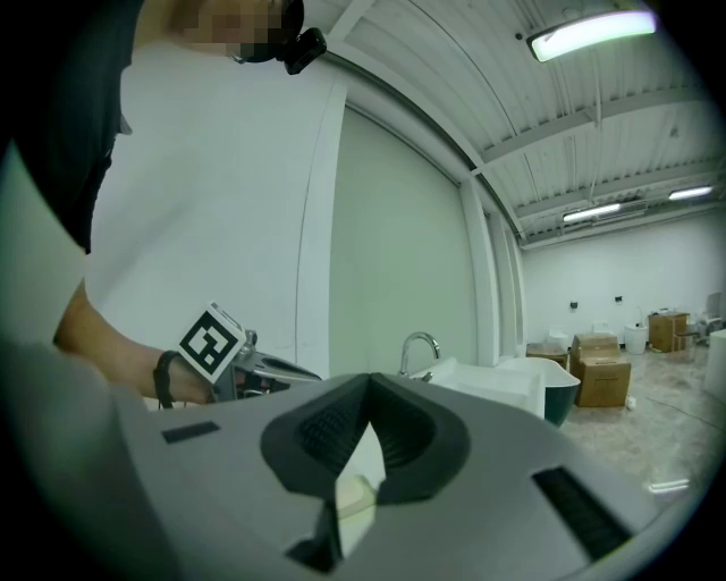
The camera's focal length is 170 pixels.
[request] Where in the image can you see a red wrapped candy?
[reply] There isn't a red wrapped candy in this view.
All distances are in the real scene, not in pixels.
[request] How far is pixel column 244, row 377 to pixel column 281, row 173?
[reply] 57.6cm
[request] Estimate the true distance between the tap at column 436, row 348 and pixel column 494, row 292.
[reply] About 159.0cm.
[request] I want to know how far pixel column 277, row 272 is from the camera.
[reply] I'd say 43.3cm.
